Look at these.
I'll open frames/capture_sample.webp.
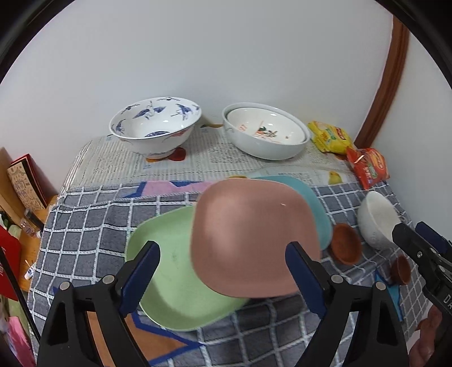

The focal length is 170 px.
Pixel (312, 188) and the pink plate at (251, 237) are 19.9 centimetres apart.
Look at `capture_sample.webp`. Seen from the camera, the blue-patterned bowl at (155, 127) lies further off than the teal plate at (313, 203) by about 9.3 centimetres.
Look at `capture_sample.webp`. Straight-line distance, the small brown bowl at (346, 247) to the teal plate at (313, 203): 9.7 centimetres.
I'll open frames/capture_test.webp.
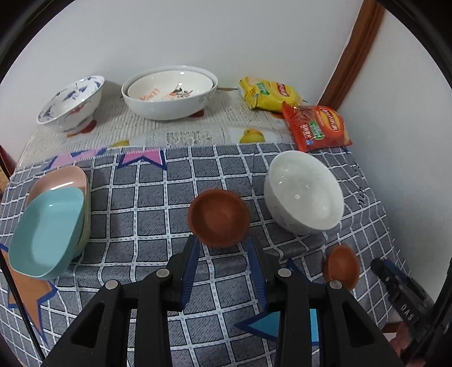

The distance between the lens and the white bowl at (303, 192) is 24.7 centimetres.
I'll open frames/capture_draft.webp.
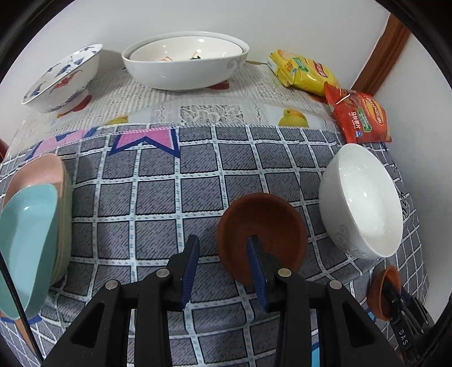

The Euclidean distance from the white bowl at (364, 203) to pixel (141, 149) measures 26.3 centimetres.
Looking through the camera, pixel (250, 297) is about 11.7 centimetres away.
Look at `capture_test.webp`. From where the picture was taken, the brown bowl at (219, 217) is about 21.8 centimetres away.
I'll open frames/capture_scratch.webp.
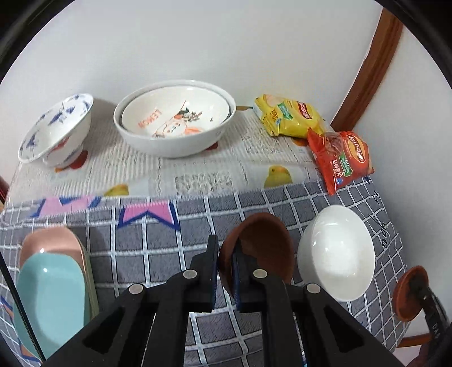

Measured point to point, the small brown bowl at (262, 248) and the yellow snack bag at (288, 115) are 27.3 centimetres apart.
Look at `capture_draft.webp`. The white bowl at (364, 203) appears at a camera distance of 15.7 centimetres.
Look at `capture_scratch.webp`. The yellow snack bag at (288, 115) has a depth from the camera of 29.6 centimetres.
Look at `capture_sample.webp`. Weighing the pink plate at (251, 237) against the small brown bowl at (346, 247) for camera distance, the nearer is the pink plate.
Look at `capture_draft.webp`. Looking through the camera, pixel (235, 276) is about 10.7 centimetres away.
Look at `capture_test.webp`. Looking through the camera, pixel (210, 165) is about 26.7 centimetres away.
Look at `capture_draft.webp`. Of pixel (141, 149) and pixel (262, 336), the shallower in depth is pixel (262, 336).
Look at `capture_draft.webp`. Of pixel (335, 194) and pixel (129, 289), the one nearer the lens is pixel (129, 289).
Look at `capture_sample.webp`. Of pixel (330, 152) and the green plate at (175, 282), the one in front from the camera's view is the green plate at (175, 282).
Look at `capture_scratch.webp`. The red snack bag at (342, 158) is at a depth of 25.8 centimetres.
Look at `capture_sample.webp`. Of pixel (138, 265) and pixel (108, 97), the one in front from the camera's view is pixel (138, 265).
